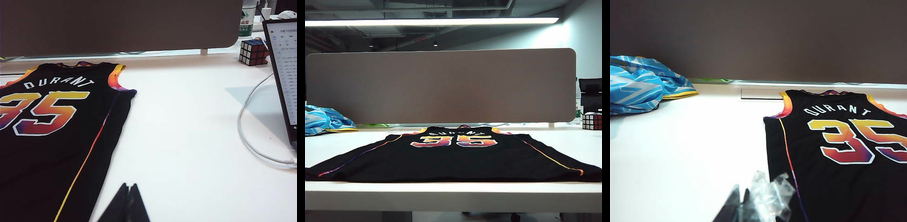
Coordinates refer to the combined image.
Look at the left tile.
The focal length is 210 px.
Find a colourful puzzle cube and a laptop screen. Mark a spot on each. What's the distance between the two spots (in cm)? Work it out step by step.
Colourful puzzle cube: pixel (253, 52), depth ≈ 58.5 cm
Laptop screen: pixel (285, 69), depth ≈ 32.3 cm
Offset in the image plane ≈ 12.6 cm
Depth offset = 58.5 - 32.3 = 26.2 cm
Total distance = √(offset in the image plane² + depth offset²) = √(12.6² + 26.2²) = 29.1 cm
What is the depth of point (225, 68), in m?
0.601
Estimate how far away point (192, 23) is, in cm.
65.0
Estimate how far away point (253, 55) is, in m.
0.590
